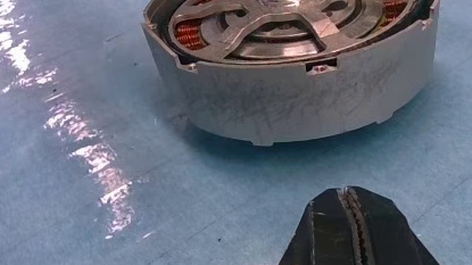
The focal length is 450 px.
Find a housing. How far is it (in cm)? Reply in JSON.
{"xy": [298, 89], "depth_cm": 13.1}
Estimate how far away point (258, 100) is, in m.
0.134
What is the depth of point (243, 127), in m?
0.142
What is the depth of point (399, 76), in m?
0.140
